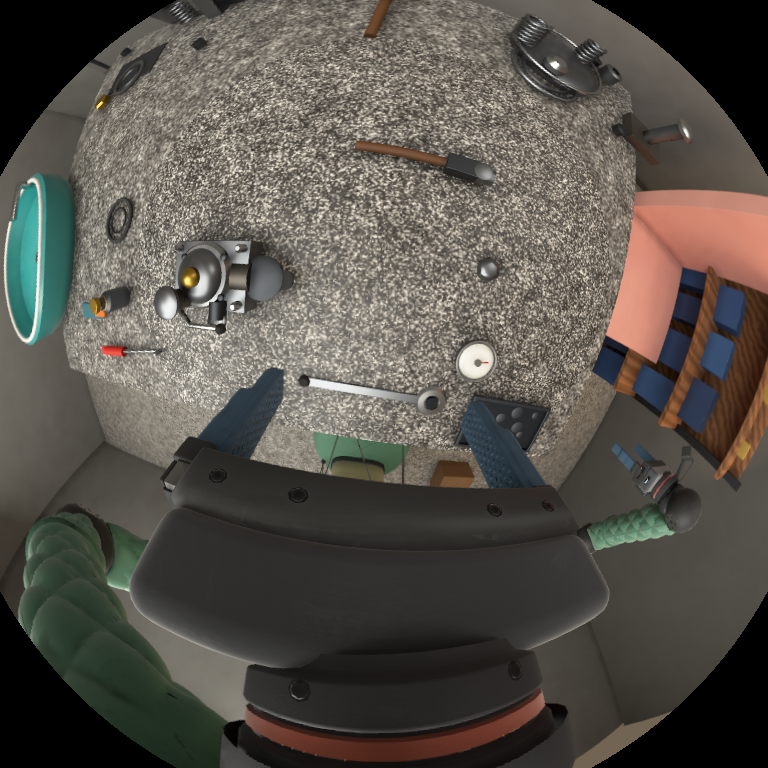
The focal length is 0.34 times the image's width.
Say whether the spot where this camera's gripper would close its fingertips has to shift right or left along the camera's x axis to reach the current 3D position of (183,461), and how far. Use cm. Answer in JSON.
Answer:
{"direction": "left", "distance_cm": 5.8}

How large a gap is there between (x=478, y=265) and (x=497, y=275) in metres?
0.041

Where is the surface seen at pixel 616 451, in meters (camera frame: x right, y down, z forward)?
(0.491, 0.143, 0.389)

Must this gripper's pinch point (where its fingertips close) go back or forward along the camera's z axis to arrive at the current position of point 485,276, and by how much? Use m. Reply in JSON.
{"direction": "forward", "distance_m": 0.281}

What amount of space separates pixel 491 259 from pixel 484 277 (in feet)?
0.124

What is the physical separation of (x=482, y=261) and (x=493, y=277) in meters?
0.036

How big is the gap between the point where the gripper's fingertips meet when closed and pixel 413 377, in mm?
390

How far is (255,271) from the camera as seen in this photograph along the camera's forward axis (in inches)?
15.02

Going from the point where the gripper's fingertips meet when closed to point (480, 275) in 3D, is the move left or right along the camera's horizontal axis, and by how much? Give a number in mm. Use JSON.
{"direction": "right", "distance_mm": 183}

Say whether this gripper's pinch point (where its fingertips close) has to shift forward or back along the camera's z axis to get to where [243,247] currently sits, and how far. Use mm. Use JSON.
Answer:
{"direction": "forward", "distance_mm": 191}

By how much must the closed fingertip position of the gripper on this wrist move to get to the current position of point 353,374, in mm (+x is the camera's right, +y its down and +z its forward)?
(-58, -29, 376)

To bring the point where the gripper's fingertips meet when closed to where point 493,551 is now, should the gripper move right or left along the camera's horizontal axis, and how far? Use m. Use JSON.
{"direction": "right", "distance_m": 0.029}

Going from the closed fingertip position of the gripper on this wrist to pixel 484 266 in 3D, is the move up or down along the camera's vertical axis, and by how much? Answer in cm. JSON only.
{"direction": "up", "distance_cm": 22.4}

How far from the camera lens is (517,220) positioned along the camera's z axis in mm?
397

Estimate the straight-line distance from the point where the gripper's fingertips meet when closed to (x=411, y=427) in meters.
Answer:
0.452

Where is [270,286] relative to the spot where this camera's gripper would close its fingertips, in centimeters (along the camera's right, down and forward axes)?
(-18.8, -17.4, 24.3)

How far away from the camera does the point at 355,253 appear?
0.426 m

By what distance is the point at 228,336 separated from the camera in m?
0.478

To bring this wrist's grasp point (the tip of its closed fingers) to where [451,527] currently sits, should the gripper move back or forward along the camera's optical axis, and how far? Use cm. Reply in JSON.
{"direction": "back", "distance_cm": 9.8}

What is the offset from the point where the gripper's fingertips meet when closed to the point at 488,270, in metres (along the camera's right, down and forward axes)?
(0.196, -0.218, 0.274)
